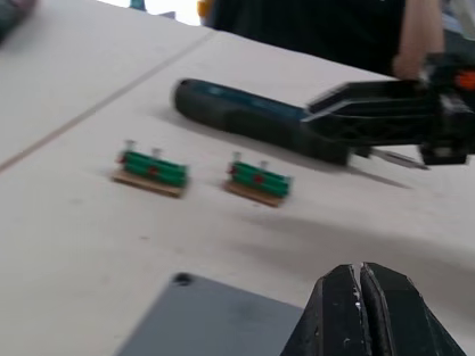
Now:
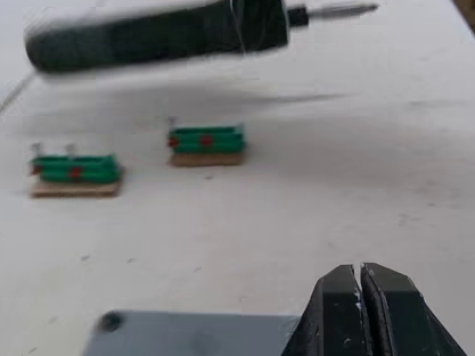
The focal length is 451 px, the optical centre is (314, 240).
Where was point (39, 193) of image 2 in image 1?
[117, 179]
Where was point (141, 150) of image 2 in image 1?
[207, 169]
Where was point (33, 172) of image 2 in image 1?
[120, 161]
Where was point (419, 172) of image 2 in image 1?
[426, 250]
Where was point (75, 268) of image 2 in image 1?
[136, 244]
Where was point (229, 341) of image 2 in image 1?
[265, 316]
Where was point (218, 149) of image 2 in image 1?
[269, 186]
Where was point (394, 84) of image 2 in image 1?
[423, 176]
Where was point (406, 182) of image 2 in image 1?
[413, 254]
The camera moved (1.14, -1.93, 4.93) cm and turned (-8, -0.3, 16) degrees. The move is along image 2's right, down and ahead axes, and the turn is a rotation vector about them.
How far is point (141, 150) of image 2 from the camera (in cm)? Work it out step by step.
Same point in image 1: (207, 169)
Lens distortion: small
Corrected for the turn = (207, 169) rotated by (8, 0.3, -16) degrees = (182, 137)
Shift in x = 182 - 141 = 41 px
Pixels from centre = 182 - 314 = -132 px
Depth = (focal length * move right - pixels from centre * move ahead) / shift = (451 * 1.14 - (-132) * 4.93) / 41 = (514.14 - (-650.76)) / 41 = 1164.9 / 41 = 28.4 cm
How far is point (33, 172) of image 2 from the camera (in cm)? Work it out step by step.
Same point in image 1: (120, 161)
Lens distortion: small
Corrected for the turn = (120, 161) rotated by (8, 0.3, -16) degrees = (94, 154)
Shift in x = 94 - 33 = 61 px
Pixels from centre = 94 - 314 = -220 px
Depth = (focal length * move right - pixels from centre * move ahead) / shift = (451 * 1.14 - (-220) * 4.93) / 61 = (514.14 - (-1084.6)) / 61 = 1598.74 / 61 = 26.2 cm
